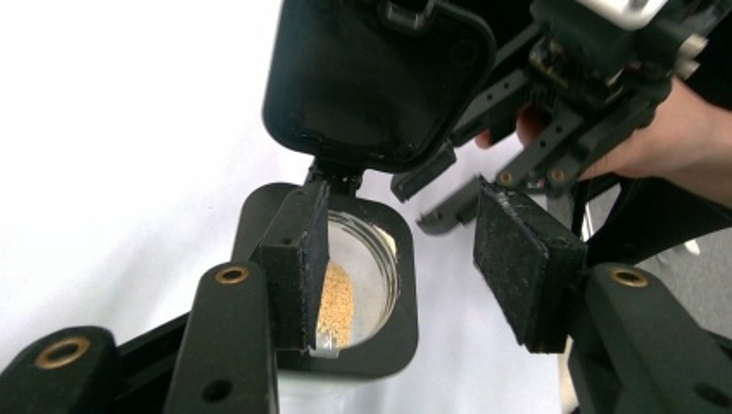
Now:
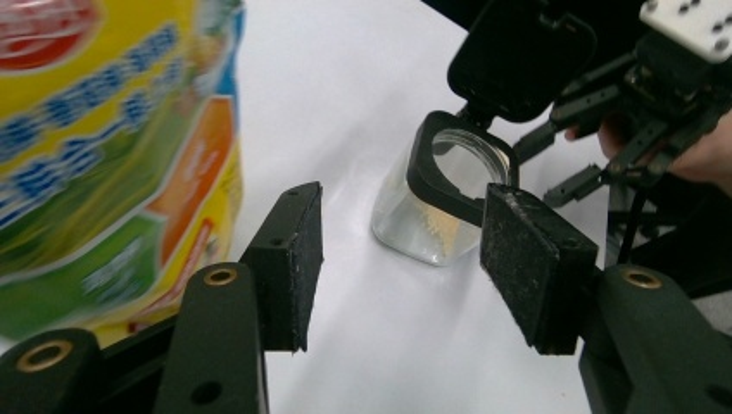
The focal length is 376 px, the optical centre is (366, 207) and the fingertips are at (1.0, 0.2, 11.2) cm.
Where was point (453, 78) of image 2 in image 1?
[276, 125]
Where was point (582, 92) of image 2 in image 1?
[484, 86]
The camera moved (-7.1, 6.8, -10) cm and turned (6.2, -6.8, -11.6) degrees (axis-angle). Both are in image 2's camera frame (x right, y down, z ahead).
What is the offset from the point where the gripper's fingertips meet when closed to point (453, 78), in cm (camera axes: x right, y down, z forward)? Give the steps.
Same point in image 1: (276, 125)
Lens distortion: small
With the camera's turn undone = (276, 125) rotated by (-6.2, 6.8, 11.6) degrees = (337, 156)
Shift in x = 337 - 453 = -116 px
Pixels from centre = 337 - 366 = -29 px
Depth = (focal length · move right - pixels from centre · move ahead) / shift = (376 · (-7.1) - (-29) · (-10)) / (-116) = (-2669.6 - 290) / (-116) = -2959.6 / (-116) = 25.5 cm
Right of the camera = (x - centre x) · depth / focal length = (453 - 366) · 25.5 / 376 = 5.9 cm
Down from the camera = (y - centre y) · depth / focal length = (78 - 207) · 25.5 / 376 = -8.7 cm
From the fingertips = (right, down, depth) - fingertips = (5.9, -8.7, 25.5) - (1.0, 0.2, 11.2) = (4.9, -8.9, 14.3) cm
Is that point where the fingertips would close? no
